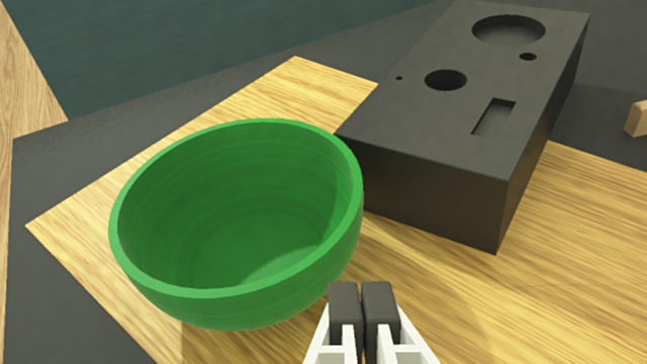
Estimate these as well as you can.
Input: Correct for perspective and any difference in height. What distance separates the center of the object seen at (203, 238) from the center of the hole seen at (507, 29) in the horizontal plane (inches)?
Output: 8.4in.
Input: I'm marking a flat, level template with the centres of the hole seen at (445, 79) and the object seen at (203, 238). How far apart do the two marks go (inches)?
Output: 5.5in.
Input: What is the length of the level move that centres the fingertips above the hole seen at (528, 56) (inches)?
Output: 8.7in.
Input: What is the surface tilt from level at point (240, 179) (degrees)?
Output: 63°.
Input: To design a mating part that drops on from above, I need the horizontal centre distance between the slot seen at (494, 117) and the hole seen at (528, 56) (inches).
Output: 2.6in.
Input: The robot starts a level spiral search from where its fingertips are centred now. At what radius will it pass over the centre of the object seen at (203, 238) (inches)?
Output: 4.2in.
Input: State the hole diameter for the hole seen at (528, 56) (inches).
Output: 0.4in.
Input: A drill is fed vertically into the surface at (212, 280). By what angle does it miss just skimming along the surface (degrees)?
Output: 90°.
